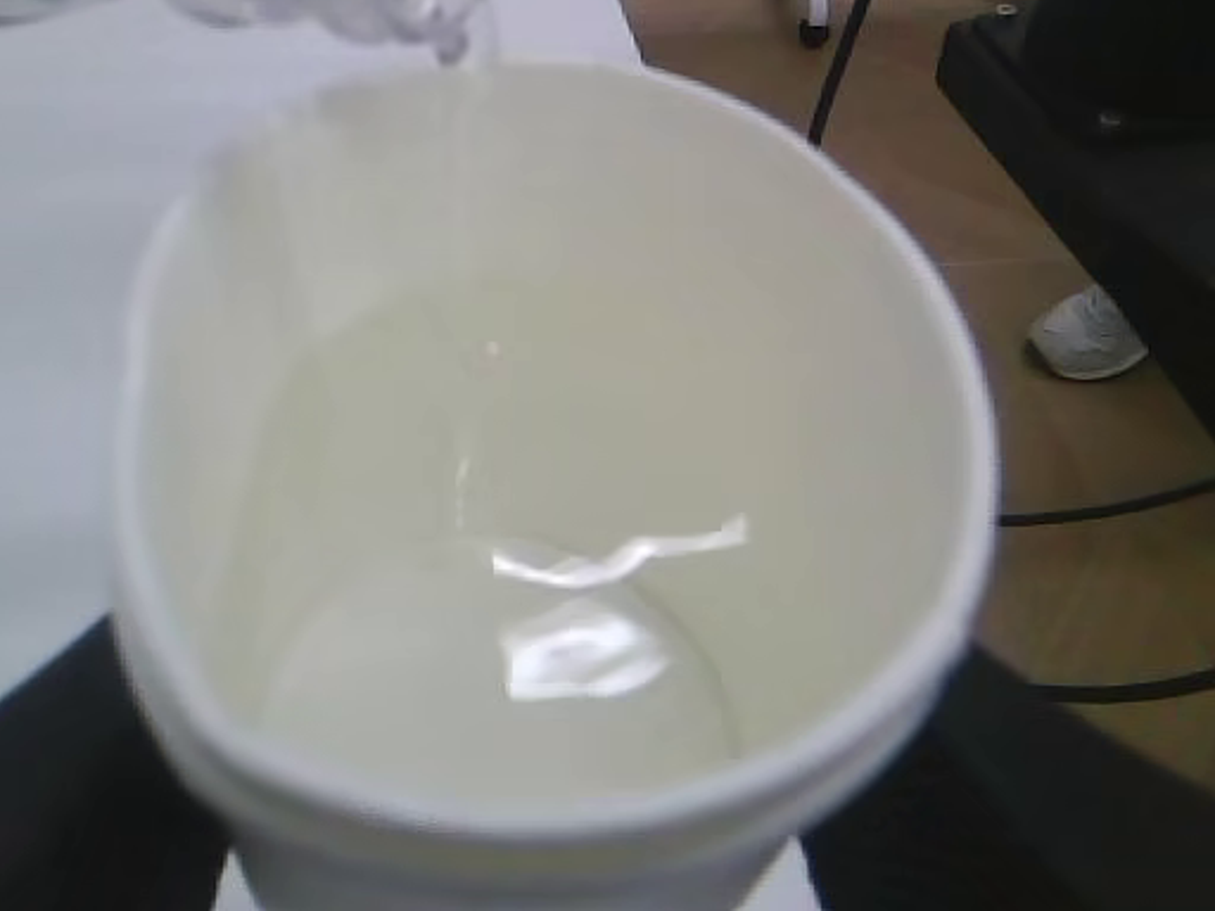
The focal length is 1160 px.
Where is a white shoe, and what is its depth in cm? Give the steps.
Pixel: (1092, 330)
Edge pixels: (1058, 305), (1110, 379)
Span in the image = sqrt((1110 - 1058)**2 + (379 - 305)**2) = 90 px
True span ~ 10.6 cm
Depth = focal length * true span / span in the image = 1160 * 10.6 / 90 = 136.6 cm
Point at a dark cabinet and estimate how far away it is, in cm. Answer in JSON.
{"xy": [1159, 34], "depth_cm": 34.3}
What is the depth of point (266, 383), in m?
0.115
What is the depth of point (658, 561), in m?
0.137
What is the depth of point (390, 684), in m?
0.134
